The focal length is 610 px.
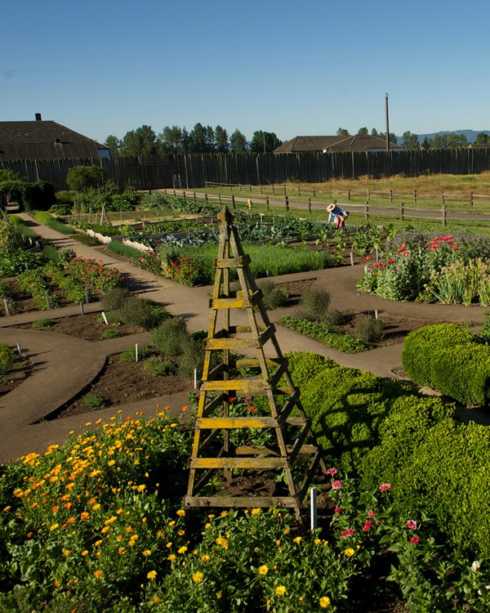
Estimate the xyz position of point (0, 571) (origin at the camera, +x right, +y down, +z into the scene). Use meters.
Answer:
(-1.80, 1.95, 4.51)

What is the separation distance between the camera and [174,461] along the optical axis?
19.6 feet

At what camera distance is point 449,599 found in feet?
13.4

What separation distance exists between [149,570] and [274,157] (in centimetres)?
4715

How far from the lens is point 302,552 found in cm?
423

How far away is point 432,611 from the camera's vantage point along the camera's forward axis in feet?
12.2

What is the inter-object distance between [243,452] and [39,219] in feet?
94.2

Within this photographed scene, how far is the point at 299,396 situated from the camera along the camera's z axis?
19.0 feet

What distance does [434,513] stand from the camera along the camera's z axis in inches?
184

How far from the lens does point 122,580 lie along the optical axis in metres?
4.16

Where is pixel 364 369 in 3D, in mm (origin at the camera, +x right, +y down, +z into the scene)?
(1718, 897, 8805)

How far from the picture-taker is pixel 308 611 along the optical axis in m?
3.72

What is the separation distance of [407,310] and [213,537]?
27.3 ft

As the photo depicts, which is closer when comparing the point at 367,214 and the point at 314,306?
the point at 314,306

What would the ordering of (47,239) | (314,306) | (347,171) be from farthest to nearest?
(347,171), (47,239), (314,306)

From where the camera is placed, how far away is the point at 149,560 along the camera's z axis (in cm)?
429

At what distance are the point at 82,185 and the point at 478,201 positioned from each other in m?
22.7

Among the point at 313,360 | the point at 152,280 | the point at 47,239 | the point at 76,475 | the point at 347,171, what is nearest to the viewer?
the point at 76,475

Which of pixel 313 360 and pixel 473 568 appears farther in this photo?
pixel 313 360

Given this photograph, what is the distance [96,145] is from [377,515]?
5730 cm

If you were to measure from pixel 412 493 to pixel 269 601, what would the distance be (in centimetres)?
157

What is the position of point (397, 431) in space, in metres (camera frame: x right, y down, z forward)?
(1.30, 1.07, 5.25)

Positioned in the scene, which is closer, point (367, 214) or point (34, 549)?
point (34, 549)
